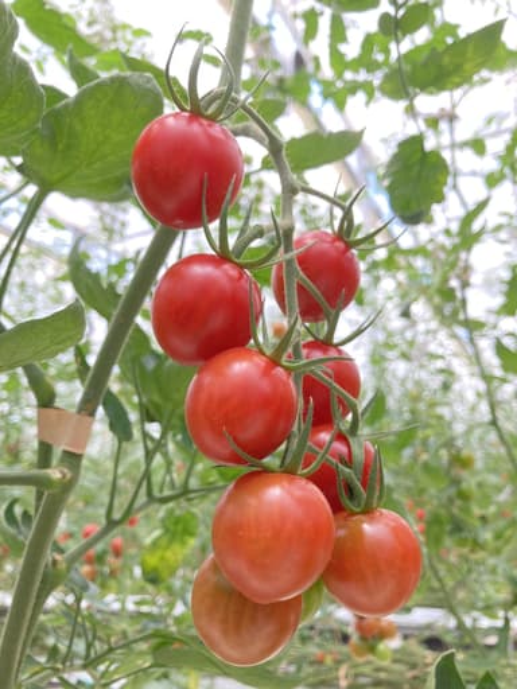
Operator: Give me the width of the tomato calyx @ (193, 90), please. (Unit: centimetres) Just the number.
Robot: 2.5
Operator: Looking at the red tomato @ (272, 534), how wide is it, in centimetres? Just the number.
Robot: 2.9
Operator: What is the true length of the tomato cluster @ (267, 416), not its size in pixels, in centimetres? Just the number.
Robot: 13.3
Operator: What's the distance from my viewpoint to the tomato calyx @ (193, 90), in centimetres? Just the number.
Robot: 28.4
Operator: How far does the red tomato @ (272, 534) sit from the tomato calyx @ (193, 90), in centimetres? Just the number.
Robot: 11.8
